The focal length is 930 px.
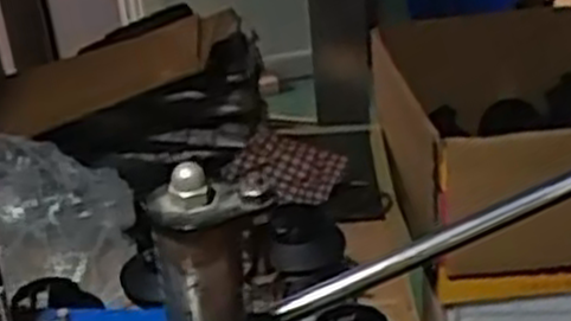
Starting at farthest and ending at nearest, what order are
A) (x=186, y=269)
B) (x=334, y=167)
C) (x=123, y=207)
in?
(x=334, y=167) → (x=123, y=207) → (x=186, y=269)

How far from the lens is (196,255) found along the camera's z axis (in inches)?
15.49

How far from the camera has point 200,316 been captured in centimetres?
41.4

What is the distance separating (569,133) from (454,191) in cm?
14.7

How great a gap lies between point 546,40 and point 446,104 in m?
0.183

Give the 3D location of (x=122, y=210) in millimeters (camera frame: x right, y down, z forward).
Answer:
(-201, 61, 1143)

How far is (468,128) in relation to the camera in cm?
142.7

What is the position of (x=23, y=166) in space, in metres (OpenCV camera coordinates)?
(-0.313, 0.007, 1.105)

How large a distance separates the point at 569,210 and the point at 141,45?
567 mm

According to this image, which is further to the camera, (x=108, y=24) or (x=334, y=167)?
(x=108, y=24)

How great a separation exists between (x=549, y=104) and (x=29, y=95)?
778 millimetres

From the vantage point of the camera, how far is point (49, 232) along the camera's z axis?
1.070 meters

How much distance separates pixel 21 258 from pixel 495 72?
0.745 meters

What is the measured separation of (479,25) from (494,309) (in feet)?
1.358

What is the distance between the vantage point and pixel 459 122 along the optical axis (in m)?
1.398

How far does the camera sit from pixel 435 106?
54.16 inches

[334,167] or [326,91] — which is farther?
[326,91]

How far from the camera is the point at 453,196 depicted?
1.102 m

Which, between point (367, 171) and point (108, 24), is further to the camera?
point (108, 24)

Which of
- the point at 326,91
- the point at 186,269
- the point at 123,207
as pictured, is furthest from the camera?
the point at 326,91

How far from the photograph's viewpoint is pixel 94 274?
3.591ft

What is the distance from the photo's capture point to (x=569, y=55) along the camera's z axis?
1.421 m

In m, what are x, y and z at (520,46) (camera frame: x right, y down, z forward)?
(0.348, -0.168, 1.394)
